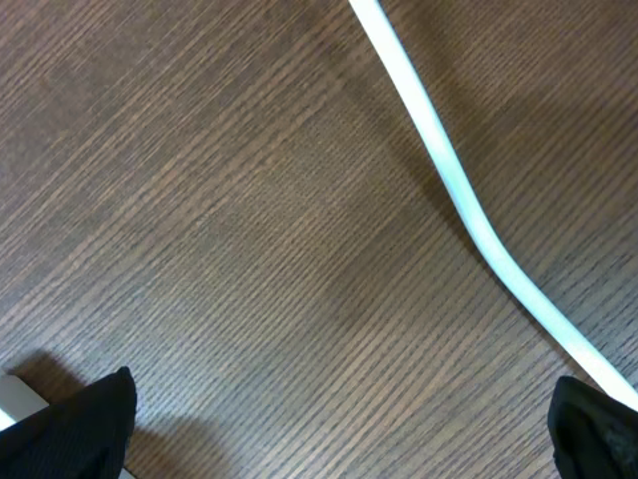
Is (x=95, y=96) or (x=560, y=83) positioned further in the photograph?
(x=95, y=96)

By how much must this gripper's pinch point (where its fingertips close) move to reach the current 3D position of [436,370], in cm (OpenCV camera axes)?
(3.7, 1.2, 5.7)

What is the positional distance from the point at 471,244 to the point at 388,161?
4.2 cm

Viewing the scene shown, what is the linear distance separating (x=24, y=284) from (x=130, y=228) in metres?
0.05

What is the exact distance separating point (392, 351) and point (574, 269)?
0.234ft

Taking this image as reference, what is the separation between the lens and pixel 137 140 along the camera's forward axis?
17.0cm

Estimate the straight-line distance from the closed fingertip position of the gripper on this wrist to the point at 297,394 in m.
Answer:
0.07

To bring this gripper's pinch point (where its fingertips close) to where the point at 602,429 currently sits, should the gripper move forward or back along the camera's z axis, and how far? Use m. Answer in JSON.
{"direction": "back", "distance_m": 0.022}

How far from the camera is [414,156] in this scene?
15.7cm

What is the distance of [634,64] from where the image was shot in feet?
0.49

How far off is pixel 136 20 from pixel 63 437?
15.9 cm

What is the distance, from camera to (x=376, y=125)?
0.16 m

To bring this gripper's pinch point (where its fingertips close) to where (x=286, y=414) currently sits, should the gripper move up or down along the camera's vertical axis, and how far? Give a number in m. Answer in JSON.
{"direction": "down", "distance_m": 0.029}

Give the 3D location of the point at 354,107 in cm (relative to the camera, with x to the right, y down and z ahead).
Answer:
(1.3, -4.9, 16.0)

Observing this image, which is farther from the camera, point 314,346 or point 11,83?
point 11,83

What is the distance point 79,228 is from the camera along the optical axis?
0.17 metres

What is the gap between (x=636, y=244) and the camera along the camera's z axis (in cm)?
14.6

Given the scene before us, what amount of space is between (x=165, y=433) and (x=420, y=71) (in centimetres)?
16.4

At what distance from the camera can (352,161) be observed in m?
0.16

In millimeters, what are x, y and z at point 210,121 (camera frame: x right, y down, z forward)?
(-41, -45, 167)

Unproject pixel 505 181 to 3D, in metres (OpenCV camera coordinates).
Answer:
(0.068, -0.021, 0.153)

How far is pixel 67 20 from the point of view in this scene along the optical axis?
0.581 ft

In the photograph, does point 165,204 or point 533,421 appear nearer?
point 533,421

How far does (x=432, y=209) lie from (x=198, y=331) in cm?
9.7

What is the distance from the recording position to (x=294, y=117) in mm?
163
